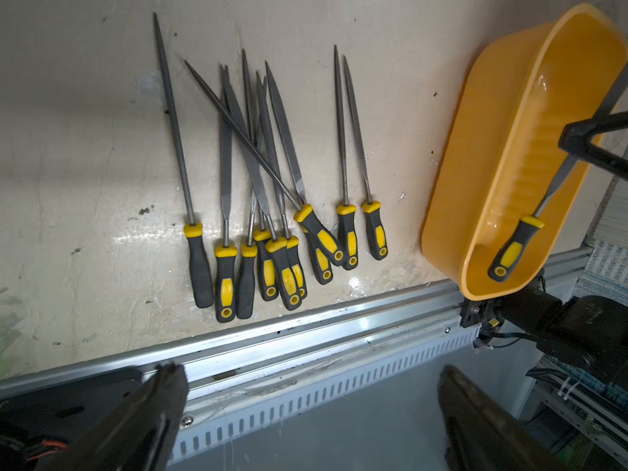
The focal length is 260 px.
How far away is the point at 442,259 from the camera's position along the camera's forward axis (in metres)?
0.263

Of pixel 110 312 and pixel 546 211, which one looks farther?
pixel 546 211

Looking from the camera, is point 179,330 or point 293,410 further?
point 293,410

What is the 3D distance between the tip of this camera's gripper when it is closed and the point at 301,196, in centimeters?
14.0

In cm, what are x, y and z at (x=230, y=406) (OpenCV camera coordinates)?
(-7.9, 15.3, 25.6)

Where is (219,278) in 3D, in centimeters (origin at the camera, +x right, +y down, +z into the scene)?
(-7.2, 3.0, 20.0)

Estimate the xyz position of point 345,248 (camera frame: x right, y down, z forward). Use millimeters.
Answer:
(29, 11, 240)

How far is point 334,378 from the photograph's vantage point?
1.017 ft

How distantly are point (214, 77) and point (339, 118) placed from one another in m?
0.092

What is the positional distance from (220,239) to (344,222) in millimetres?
104

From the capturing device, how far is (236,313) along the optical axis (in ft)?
0.698

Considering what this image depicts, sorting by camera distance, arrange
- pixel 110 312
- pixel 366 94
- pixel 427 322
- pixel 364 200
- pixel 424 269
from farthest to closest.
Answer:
pixel 427 322 > pixel 424 269 > pixel 364 200 > pixel 366 94 > pixel 110 312

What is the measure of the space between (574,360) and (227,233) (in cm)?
42.6

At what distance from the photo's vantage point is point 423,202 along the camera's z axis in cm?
28.0

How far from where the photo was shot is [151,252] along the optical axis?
18.2cm

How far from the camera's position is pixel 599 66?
0.243 meters

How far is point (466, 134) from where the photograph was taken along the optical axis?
0.238 m

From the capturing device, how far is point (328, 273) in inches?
9.40

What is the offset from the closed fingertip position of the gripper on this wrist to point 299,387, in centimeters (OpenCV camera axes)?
(-1.6, 10.5, 19.2)

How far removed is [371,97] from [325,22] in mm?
61

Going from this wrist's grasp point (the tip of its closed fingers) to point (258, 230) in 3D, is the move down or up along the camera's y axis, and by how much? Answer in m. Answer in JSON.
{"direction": "up", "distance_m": 0.052}

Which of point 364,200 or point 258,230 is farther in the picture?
point 364,200

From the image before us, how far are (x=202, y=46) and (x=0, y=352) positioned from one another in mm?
216

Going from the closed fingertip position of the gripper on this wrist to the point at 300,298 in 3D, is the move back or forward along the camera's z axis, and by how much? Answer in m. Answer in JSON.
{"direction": "forward", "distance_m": 0.122}

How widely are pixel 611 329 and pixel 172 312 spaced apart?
46.8 cm

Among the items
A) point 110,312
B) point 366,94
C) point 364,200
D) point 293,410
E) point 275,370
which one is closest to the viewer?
point 110,312

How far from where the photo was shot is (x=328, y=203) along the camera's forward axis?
230mm
